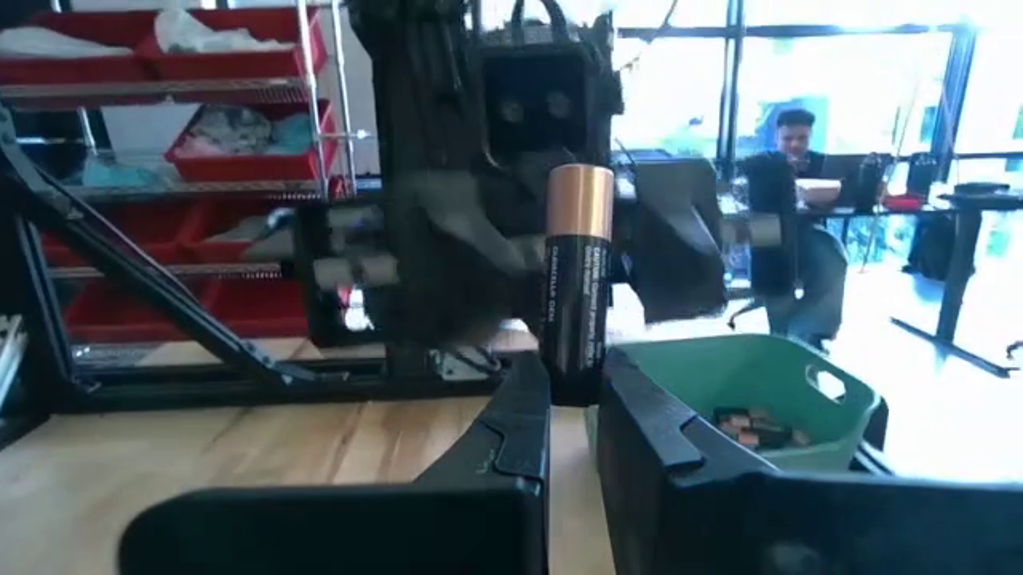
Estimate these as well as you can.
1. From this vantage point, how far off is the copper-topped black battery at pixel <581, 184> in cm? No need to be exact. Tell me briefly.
10 centimetres from the camera.
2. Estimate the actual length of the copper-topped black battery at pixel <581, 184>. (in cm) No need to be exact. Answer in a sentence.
I'd guess 5 centimetres.
